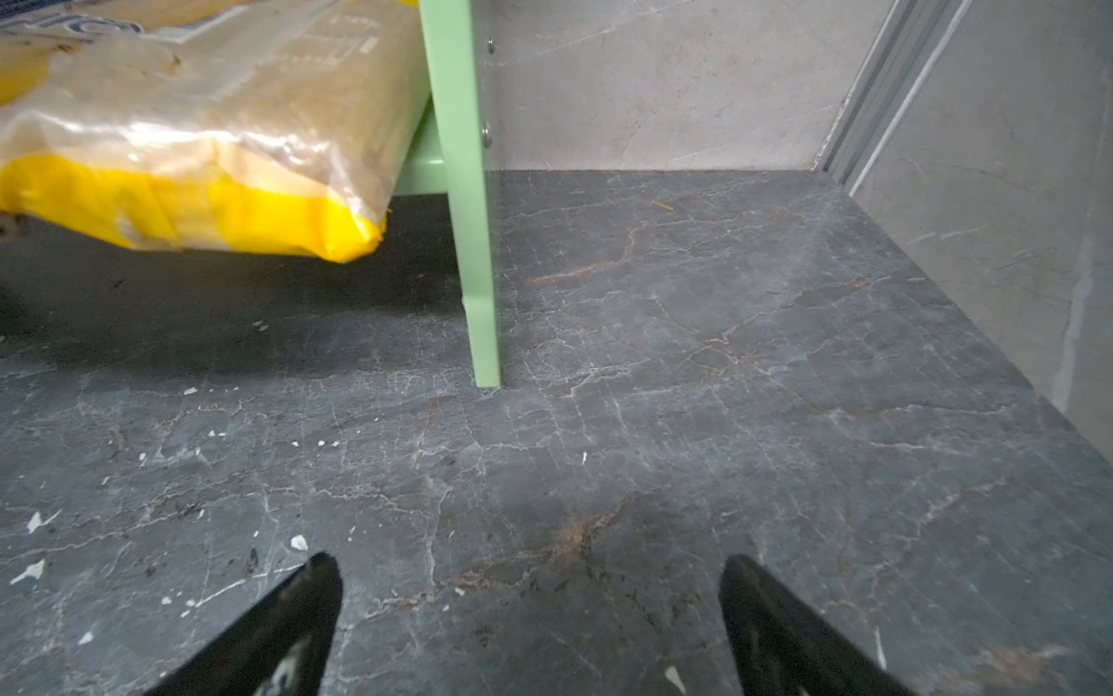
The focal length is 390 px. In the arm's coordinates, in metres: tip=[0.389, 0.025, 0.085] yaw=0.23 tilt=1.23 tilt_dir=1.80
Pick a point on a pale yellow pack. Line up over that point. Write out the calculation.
Pale yellow pack: at (203, 124)
Where the gripper would land: (529, 635)
Error right in the image ≈ -0.067 m
Error up in the image ≈ 0.060 m
Image right, in the arm's axes = (cos(yaw), sin(yaw)) = (cos(0.23), sin(0.23)) = (0.974, 0.228)
Image up, in the arm's axes = (-sin(yaw), cos(yaw)) = (-0.228, 0.974)
Move = error right * image right + error up * image up = -0.067 * (0.974, 0.228) + 0.060 * (-0.228, 0.974) = (-0.079, 0.043) m
Goal = tip + move = (0.389, 0.025) + (-0.079, 0.043) = (0.310, 0.068) m
Distance to move = sqrt((-0.079)^2 + 0.043^2) = 0.090 m
Already lined up (within 0.02 m)? 0.090 >= 0.02, so no
